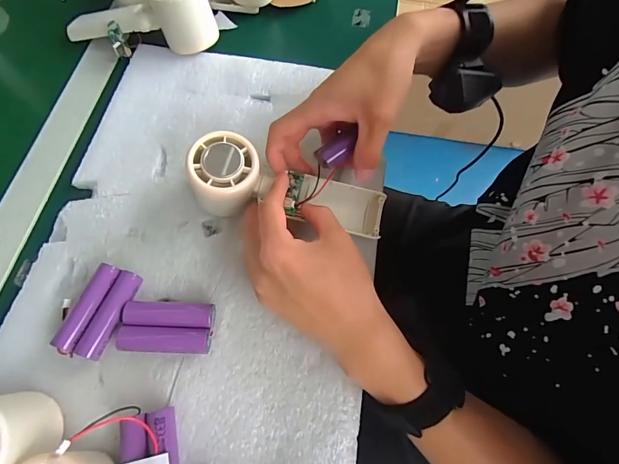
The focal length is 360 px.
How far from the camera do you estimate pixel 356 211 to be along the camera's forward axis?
31.8 centimetres

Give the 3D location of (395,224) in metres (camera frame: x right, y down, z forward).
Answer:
(0.125, -0.012, 0.531)

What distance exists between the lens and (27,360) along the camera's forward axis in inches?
10.47

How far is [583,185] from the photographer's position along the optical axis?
0.816 feet

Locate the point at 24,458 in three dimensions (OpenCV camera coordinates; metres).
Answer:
(-0.166, 0.131, 0.214)

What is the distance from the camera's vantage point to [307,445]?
262 mm

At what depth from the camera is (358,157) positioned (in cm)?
28.3

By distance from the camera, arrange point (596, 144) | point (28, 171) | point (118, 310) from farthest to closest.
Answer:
point (28, 171), point (118, 310), point (596, 144)

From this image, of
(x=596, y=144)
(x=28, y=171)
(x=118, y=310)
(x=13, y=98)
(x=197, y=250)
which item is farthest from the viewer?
(x=13, y=98)

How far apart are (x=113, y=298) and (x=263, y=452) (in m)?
0.158

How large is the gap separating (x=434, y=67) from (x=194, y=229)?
0.830 ft

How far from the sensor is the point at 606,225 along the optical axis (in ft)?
0.805

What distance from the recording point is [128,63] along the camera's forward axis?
37.2 cm

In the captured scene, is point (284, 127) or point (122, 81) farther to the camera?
point (122, 81)

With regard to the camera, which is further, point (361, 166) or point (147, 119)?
point (147, 119)

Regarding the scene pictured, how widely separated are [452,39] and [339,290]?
225 mm

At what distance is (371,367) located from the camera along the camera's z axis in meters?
0.245

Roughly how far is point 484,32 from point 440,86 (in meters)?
0.057

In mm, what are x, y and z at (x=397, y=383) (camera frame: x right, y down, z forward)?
(57, 98, 241)

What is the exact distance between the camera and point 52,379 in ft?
0.869

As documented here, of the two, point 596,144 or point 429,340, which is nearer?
point 596,144

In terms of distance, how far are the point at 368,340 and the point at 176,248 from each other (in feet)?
0.575

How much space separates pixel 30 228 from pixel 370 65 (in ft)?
1.069
